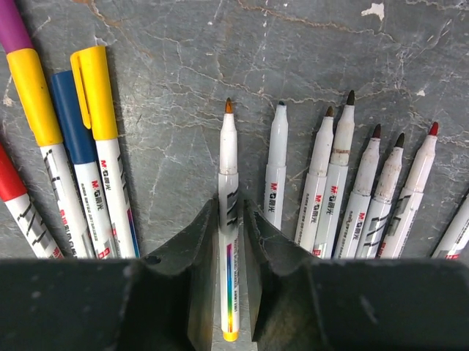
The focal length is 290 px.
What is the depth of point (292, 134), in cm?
14.4
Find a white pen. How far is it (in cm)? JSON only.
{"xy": [315, 184], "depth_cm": 14.1}
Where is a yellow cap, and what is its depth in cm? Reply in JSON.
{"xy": [90, 69], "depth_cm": 12.2}
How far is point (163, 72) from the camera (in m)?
0.134
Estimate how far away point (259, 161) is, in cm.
14.7
